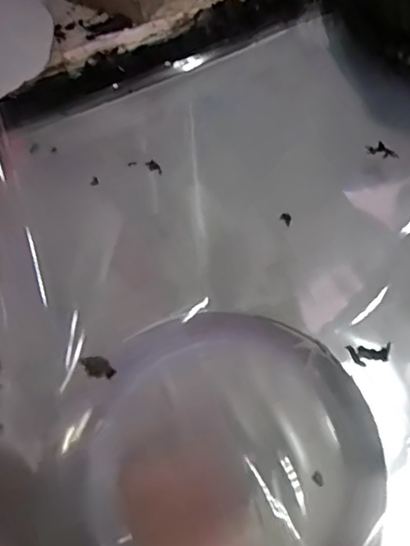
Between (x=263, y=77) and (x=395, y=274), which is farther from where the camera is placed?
(x=263, y=77)

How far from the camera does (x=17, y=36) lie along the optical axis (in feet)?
1.872

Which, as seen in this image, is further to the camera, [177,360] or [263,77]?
[263,77]

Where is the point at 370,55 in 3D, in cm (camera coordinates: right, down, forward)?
(13.3, -17.6, 44.9)

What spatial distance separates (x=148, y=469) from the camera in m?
0.472

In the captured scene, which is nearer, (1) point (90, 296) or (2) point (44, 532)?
(2) point (44, 532)

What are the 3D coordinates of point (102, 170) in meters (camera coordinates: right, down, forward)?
(-0.085, -0.087, 0.497)

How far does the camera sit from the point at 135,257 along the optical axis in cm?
54.5

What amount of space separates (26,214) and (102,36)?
0.167 meters

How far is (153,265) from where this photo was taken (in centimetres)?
55.1

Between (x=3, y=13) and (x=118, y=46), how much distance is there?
0.407 ft

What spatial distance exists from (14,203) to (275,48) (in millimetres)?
261

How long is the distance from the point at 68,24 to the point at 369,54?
0.863 feet

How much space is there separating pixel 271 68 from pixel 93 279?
0.251 m

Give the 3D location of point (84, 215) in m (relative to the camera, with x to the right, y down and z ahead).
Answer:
(-0.104, -0.051, 0.523)

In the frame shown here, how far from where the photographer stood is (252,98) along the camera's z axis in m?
0.495

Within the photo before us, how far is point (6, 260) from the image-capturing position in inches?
21.28

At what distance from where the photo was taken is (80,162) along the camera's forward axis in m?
0.498

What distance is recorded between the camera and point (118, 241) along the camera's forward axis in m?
0.536

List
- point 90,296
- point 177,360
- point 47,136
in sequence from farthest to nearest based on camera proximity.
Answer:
point 90,296 → point 47,136 → point 177,360

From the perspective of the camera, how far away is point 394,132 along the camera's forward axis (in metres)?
0.474

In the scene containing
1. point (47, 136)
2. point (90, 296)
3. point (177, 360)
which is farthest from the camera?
point (90, 296)

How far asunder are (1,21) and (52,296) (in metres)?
0.264
